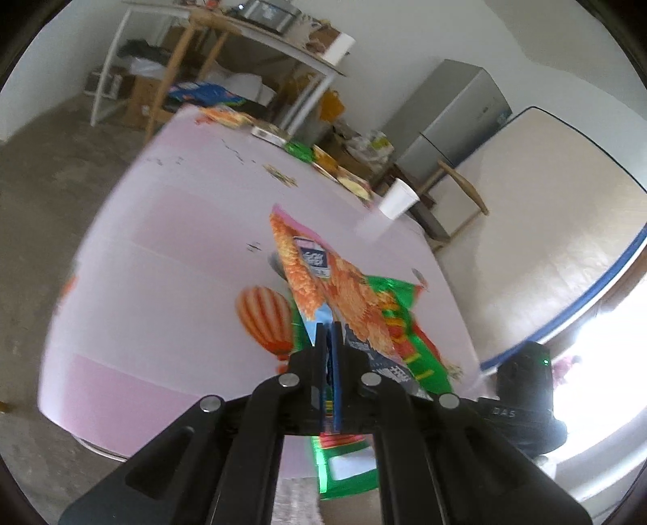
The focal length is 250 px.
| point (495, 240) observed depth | 1328 millimetres. |
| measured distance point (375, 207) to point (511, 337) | 1207 millimetres. |
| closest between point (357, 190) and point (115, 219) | Point (115, 219). |
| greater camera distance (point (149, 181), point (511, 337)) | Point (511, 337). |
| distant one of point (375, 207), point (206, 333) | Point (375, 207). |
